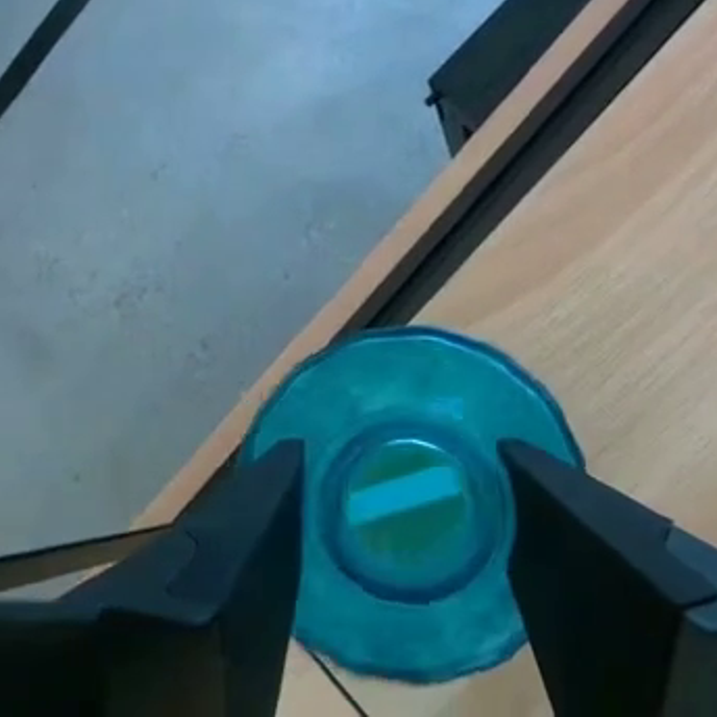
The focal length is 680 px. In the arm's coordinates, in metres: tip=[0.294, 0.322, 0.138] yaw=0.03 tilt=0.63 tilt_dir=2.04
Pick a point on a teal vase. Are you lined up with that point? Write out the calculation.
Teal vase: at (415, 511)
Going straight down, the gripper lands at: (397, 467)
Offset right in the picture ≈ 0.004 m
Offset up in the picture ≈ -0.006 m
Picture right, in the arm's axes = (cos(yaw), sin(yaw)) = (cos(0.03), sin(0.03)) = (1.000, 0.030)
Picture up, in the arm's axes = (-sin(yaw), cos(yaw)) = (-0.030, 1.000)
Move = offset right · picture right + offset up · picture up = 0.004 · (1.000, 0.030) + (-0.006) · (-0.030, 1.000) = (0.004, -0.006) m
New position = tip + move = (0.294, 0.322) + (0.004, -0.006) = (0.298, 0.316) m
Distance to move = √(0.004² + (-0.006)²) = 0.007 m
Lined up (within 0.02 m)? 0.007 < 0.02, so yes
